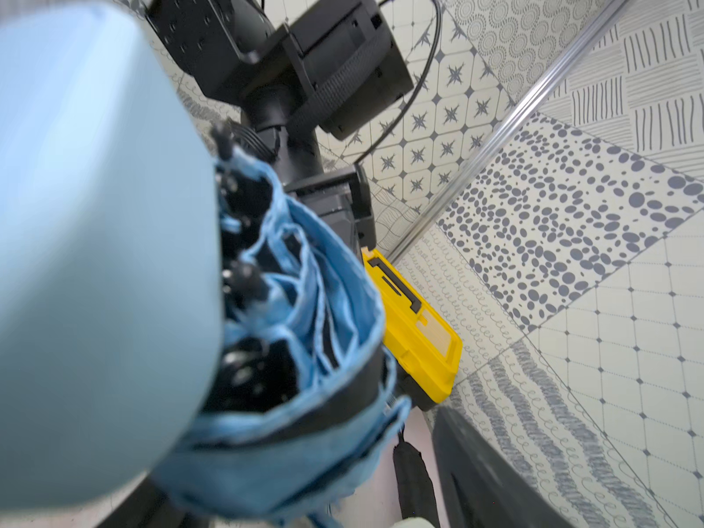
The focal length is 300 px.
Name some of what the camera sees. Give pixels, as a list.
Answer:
- fabric [295, 434]

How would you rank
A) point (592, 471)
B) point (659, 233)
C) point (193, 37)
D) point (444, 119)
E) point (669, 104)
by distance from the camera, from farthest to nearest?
point (444, 119)
point (669, 104)
point (659, 233)
point (592, 471)
point (193, 37)

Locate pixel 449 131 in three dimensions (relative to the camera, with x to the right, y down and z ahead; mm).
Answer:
(236, -307, 753)

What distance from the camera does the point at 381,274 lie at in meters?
0.58

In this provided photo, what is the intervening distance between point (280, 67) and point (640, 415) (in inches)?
24.65

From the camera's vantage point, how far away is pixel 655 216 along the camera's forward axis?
0.53 meters

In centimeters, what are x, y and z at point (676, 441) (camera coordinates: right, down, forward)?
(42.7, 21.9, 43.6)

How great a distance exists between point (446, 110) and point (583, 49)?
308mm

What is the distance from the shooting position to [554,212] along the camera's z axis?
2.114ft

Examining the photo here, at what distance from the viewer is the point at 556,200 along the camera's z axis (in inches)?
25.47

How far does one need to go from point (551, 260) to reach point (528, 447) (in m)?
0.32

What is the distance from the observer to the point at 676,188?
20.41 inches

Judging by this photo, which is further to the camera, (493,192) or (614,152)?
(493,192)

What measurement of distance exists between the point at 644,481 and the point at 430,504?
286 mm

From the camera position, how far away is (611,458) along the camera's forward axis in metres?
0.47

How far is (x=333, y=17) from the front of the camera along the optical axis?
0.564 feet

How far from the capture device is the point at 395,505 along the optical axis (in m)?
0.47

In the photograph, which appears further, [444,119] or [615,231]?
[444,119]
